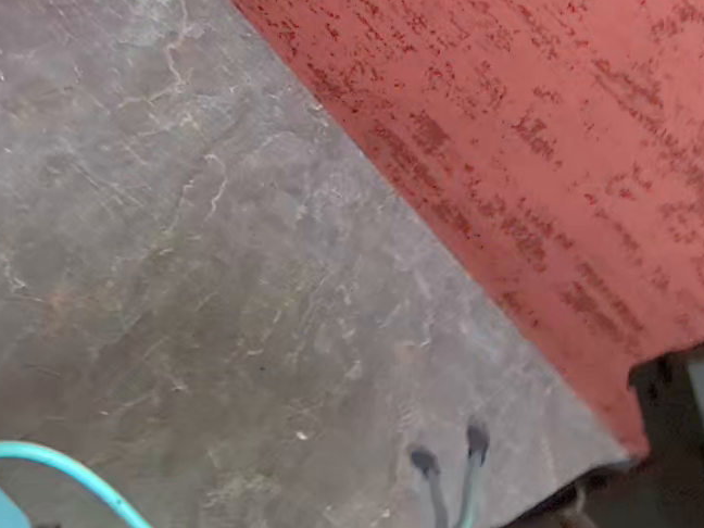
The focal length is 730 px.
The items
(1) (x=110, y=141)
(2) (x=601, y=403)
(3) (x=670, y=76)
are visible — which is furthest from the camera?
(2) (x=601, y=403)

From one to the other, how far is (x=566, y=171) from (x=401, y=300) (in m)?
0.204

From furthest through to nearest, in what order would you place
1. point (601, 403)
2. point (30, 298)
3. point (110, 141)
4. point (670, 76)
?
point (601, 403) > point (670, 76) > point (110, 141) > point (30, 298)

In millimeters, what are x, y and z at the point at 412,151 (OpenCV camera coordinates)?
(59, -111, 739)

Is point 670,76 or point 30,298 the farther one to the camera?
point 670,76

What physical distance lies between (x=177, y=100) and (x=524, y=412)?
35.6 cm

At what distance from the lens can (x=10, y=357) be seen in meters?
0.370

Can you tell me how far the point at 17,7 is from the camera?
513 mm

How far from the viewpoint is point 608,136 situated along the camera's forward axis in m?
0.644

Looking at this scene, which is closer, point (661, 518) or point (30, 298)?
point (661, 518)

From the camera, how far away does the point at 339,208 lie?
2.020ft

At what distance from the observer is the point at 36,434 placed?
14.08 inches

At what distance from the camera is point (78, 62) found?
51.8 centimetres

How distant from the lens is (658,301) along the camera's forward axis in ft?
2.213

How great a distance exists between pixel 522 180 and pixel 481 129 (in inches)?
2.29

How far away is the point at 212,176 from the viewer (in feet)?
1.768

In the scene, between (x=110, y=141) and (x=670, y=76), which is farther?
(x=670, y=76)

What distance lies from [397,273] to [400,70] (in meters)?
0.215

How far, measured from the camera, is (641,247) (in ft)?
2.181

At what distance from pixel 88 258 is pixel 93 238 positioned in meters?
0.014

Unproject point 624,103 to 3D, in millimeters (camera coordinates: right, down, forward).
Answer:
(230, -132, 628)

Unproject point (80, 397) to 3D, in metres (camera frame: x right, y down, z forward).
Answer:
(-0.140, 0.061, 0.382)

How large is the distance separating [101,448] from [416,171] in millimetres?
451
